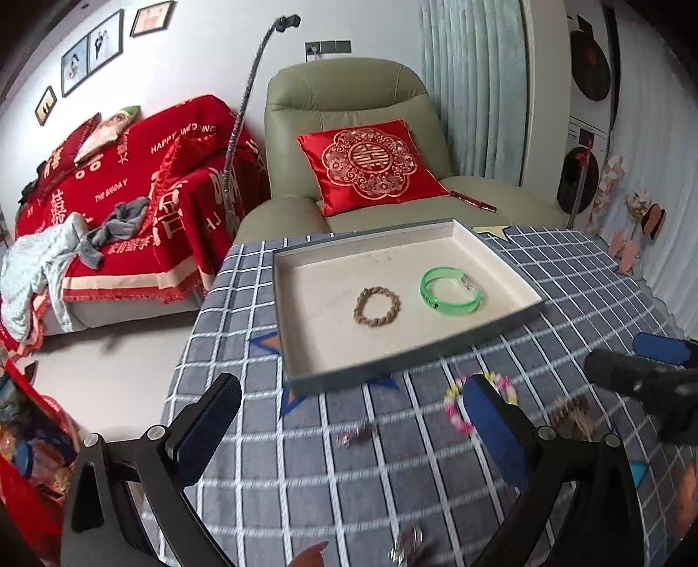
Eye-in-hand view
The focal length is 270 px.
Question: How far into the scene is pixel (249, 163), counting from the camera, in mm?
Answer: It's 1117 millimeters away.

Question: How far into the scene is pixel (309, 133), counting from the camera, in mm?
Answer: It's 858 millimeters away.

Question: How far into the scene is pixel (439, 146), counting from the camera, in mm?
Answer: It's 991 millimeters away.

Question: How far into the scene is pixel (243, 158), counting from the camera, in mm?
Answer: It's 1065 millimeters away.

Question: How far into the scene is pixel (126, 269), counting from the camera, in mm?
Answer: It's 727 millimeters away.

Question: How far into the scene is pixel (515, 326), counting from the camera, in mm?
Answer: It's 260 millimeters away.

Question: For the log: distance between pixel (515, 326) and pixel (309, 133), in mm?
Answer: My estimate is 943 millimeters.

